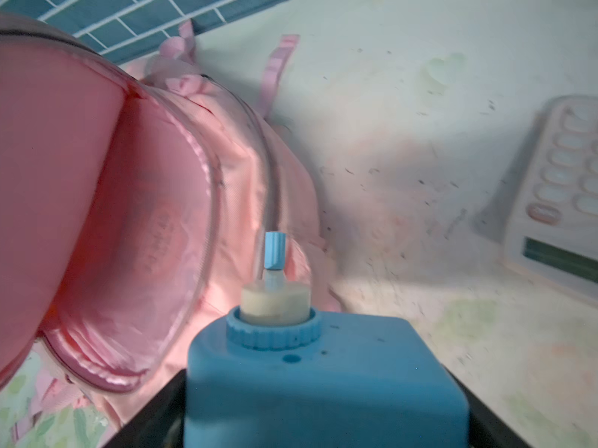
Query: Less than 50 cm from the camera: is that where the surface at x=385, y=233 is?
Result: yes
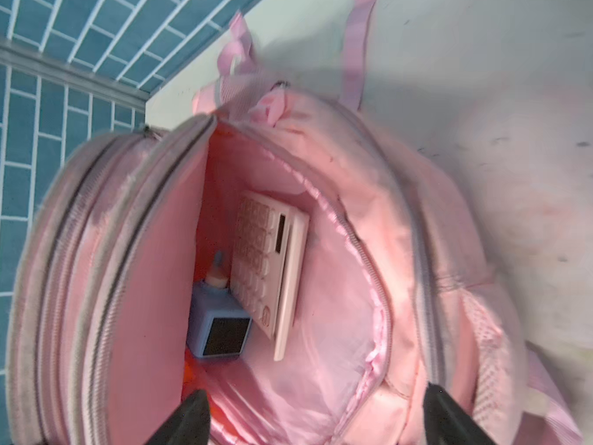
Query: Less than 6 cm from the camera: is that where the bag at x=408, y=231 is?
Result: no
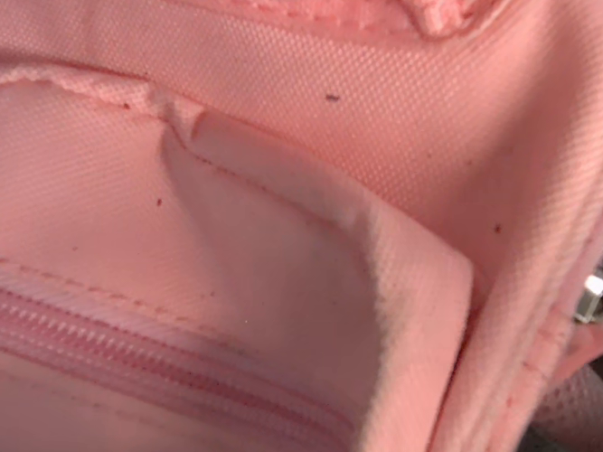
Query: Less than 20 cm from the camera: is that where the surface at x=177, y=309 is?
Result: yes
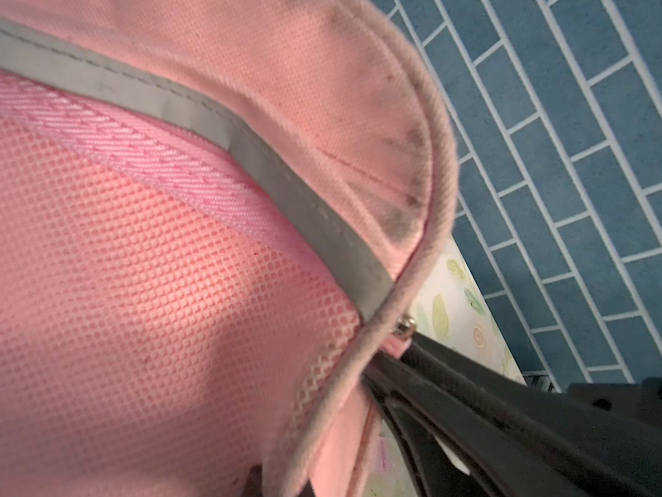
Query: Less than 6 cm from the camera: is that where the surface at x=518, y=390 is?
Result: no
